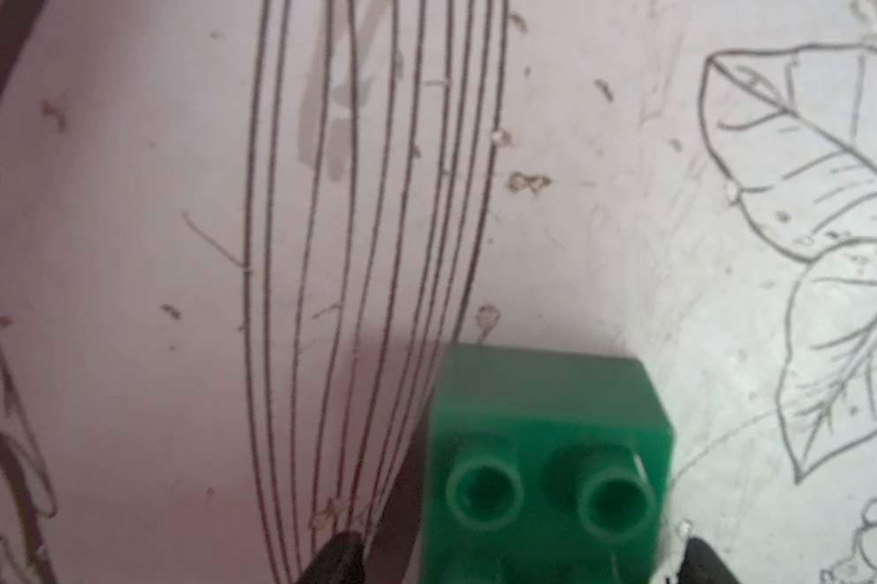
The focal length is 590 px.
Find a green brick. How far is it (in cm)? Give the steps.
Position in the image: (536, 540)
Edge pixels: (419, 558), (653, 574)
Size in the image = sqrt((653 - 419)^2 + (574 - 558)^2) = 235 px
True size: about 3.1 cm
Distance = focal length * true size / size in the image = 590 * 3.1 / 235 = 7.8 cm
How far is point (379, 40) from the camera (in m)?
0.083
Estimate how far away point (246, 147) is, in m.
0.086
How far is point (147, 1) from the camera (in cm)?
8.2
